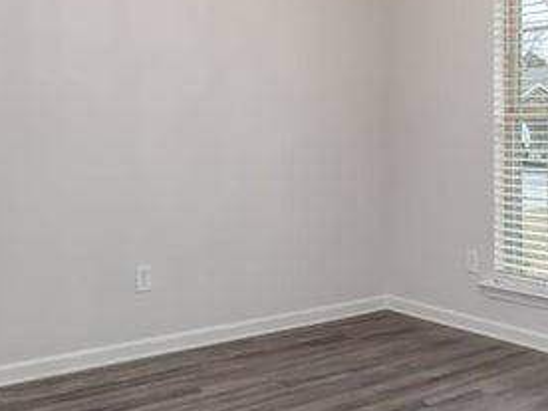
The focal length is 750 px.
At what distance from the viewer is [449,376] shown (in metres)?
3.48

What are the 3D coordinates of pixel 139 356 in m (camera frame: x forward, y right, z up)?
(3.98, -0.65, -0.75)

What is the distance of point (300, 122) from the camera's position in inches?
174

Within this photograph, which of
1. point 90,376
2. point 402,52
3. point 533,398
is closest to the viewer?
point 533,398

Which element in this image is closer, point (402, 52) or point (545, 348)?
point (545, 348)

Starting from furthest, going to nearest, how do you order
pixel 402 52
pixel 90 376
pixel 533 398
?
pixel 402 52 > pixel 90 376 > pixel 533 398

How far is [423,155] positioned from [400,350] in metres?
1.22

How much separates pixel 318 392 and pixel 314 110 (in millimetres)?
1764

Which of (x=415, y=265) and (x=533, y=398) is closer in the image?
(x=533, y=398)

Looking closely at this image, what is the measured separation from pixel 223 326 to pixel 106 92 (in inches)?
55.0

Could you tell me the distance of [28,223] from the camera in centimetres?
366

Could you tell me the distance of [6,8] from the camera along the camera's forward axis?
3.53 metres

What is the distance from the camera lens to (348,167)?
462 centimetres

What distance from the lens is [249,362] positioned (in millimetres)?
3832

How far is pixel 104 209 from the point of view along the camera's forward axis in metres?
3.85

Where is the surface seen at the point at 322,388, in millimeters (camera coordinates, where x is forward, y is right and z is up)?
(3413, 225, -804)

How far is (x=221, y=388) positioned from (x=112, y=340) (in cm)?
74

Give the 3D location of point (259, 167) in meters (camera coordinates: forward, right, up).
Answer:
(4.29, -0.08, 0.22)

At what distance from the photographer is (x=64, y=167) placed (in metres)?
3.73

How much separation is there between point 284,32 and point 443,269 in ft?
5.47

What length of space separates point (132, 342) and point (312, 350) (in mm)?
907

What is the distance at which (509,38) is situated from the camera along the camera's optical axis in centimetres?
396
